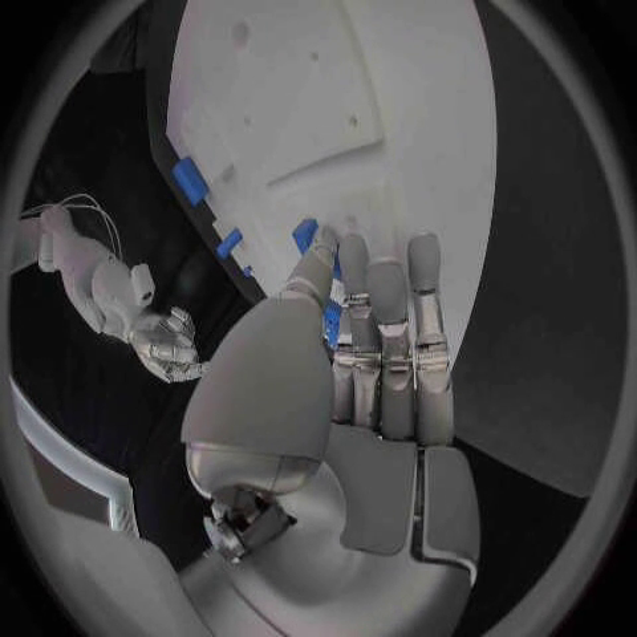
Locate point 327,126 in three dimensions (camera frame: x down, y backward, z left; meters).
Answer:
(-0.083, -0.075, -0.003)

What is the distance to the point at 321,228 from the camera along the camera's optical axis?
12.9cm

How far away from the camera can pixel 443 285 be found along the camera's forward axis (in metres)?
0.10

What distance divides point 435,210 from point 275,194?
0.426 feet

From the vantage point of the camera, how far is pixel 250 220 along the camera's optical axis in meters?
0.20

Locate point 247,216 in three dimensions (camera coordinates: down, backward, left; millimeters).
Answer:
(-102, -200, 91)

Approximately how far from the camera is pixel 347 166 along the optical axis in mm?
91

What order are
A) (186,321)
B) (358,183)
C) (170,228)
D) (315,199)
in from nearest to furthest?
(358,183) → (315,199) → (186,321) → (170,228)

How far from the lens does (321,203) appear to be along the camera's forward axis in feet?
0.39

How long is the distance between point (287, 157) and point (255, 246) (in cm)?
15.0

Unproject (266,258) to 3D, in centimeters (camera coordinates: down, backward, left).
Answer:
(-6.9, -24.3, 7.8)

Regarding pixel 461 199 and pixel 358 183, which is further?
pixel 358 183

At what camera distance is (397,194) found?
0.278 feet

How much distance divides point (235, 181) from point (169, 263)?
59.2cm

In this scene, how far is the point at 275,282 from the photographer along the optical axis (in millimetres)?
284

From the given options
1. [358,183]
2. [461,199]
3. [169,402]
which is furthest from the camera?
[169,402]

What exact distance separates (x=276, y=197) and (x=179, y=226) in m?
0.61

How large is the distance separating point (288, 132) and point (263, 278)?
0.751 ft

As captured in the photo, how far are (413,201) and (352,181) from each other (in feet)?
0.12

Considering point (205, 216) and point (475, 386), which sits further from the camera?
point (205, 216)

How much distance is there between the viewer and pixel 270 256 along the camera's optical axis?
23.3 cm

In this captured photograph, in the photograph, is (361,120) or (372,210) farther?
(372,210)

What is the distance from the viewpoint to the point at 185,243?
1.764 ft
